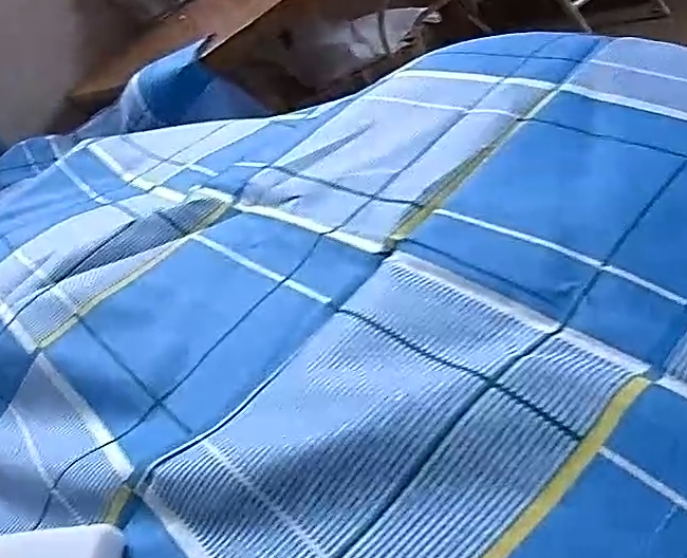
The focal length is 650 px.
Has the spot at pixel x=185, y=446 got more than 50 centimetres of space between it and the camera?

No

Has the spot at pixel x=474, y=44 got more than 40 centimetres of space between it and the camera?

Yes

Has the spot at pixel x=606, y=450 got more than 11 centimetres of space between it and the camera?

Yes

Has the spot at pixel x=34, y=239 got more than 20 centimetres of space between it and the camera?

Yes

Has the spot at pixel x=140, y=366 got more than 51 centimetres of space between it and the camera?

No

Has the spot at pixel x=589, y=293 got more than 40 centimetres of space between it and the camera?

No

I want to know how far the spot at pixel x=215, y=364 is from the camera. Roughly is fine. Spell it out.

Thirty-four centimetres

